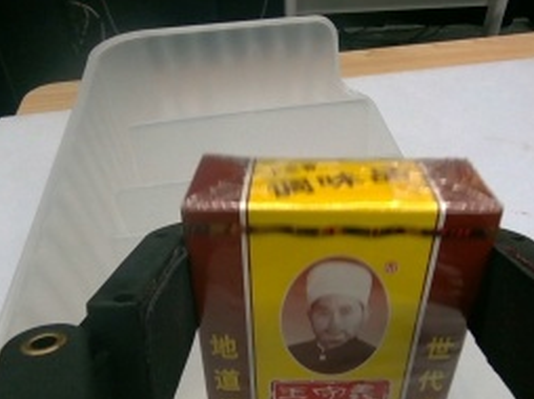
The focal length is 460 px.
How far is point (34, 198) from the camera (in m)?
0.29
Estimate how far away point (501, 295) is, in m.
0.08
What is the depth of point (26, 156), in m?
0.32
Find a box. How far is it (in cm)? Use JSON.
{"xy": [339, 244], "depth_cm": 7.8}
